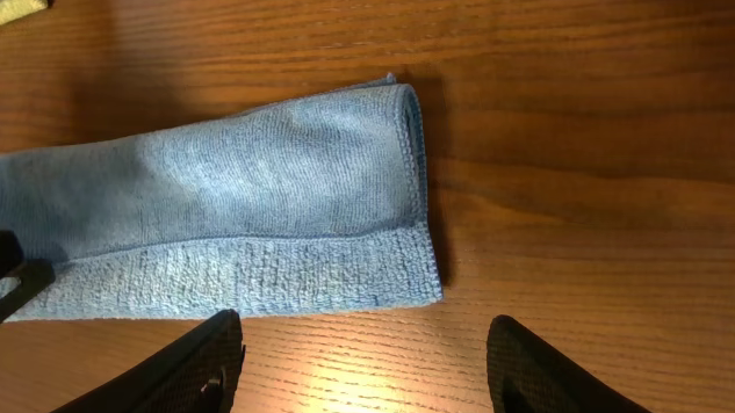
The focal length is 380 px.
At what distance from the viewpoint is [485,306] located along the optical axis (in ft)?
0.554

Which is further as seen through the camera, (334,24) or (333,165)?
(334,24)

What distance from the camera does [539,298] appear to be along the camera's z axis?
0.162 meters

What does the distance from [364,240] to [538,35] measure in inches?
4.79

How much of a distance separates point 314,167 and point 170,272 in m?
0.102

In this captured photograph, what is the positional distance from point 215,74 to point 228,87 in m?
0.013

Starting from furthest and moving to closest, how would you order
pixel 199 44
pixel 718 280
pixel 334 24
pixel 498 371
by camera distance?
pixel 199 44 > pixel 334 24 > pixel 718 280 > pixel 498 371

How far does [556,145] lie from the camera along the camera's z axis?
16.4cm

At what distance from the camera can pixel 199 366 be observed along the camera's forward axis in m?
0.073

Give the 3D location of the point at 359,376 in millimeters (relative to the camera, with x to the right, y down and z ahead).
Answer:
(-4, 84, 185)

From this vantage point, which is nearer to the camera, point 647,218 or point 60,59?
point 647,218

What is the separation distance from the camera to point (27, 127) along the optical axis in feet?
0.900

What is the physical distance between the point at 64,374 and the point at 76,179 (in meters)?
0.136

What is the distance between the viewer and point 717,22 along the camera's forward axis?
0.492ft

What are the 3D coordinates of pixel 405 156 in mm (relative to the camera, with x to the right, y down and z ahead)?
(16, -21, 155)

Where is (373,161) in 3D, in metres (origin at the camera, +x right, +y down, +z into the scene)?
(0.002, -0.019, 0.163)

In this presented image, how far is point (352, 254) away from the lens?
17.1 centimetres

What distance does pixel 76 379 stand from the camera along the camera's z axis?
242 millimetres

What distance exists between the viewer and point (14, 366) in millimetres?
260

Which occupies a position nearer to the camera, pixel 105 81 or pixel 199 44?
pixel 199 44

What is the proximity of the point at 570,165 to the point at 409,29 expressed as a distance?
0.101 m

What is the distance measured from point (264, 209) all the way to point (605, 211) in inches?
6.01

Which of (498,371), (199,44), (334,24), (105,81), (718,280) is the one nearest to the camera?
(498,371)
